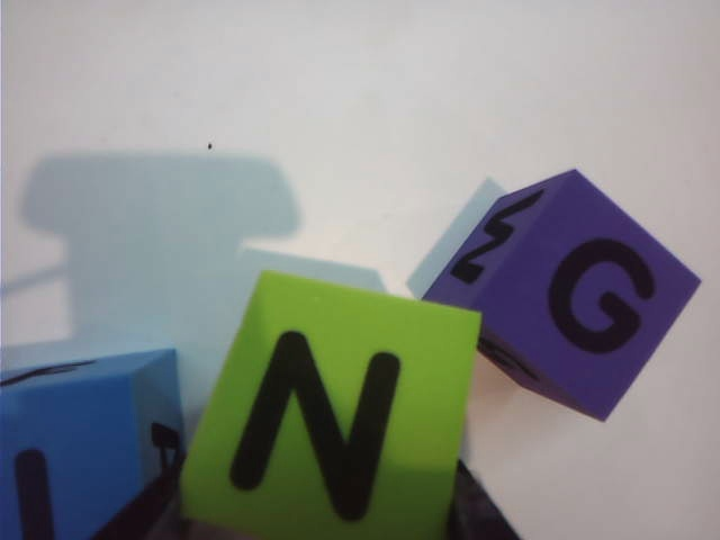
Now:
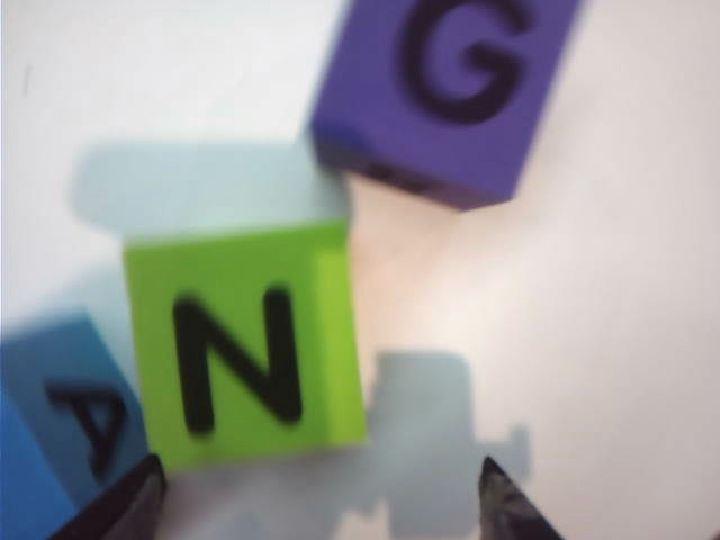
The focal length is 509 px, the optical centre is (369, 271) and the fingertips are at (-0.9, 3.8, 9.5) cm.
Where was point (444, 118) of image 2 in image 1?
[568, 338]
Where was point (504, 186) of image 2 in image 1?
[600, 408]
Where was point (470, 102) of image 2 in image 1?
[591, 335]
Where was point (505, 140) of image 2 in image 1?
[609, 374]
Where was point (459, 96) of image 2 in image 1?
[585, 327]
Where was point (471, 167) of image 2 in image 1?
[579, 384]
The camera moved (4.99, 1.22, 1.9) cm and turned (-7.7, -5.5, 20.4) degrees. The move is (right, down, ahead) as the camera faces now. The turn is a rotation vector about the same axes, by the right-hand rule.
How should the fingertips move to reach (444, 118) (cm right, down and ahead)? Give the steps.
In image 1: (568, 338)
Lens distortion: small
Without the rotation = (568, 338) rotated by (7.7, 5.5, -20.4) degrees = (625, 186)
Shift in x = 625 - 444 = 181 px
Pixels from centre = 625 - 369 = 256 px
Depth = (focal length * move right - pixels from centre * move ahead) / shift = (509 * 4.99 - 256 * 1.9) / 181 = (2539.91 - 486.4) / 181 = 2053.51 / 181 = 11.3 cm
Right of the camera = (x - centre x) * depth / focal length = (444 - 369) * 11.3 / 509 = 1.7 cm
Down from the camera = (y - centre y) * depth / focal length = (118 - 271) * 11.3 / 509 = -3.4 cm
Offset = (right, down, depth) - fingertips = (1.7, -3.4, 11.3) - (-0.9, 3.8, 9.5) = (2.6, -7.2, 1.8) cm
Between the fingers? no
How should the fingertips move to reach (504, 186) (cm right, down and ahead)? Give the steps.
In image 1: (600, 408)
Lens distortion: small
Without the rotation = (600, 408) rotated by (7.7, 5.5, -20.4) degrees = (680, 243)
Shift in x = 680 - 504 = 176 px
Pixels from centre = 680 - 369 = 311 px
Depth = (focal length * move right - pixels from centre * move ahead) / shift = (509 * 4.99 - 311 * 1.9) / 176 = (2539.91 - 590.9) / 176 = 1949.01 / 176 = 11.1 cm
Right of the camera = (x - centre x) * depth / focal length = (504 - 369) * 11.1 / 509 = 2.9 cm
Down from the camera = (y - centre y) * depth / focal length = (186 - 271) * 11.1 / 509 = -1.9 cm
Offset = (right, down, depth) - fingertips = (2.9, -1.9, 11.1) - (-0.9, 3.8, 9.5) = (3.8, -5.7, 1.6) cm
Between the fingers? no
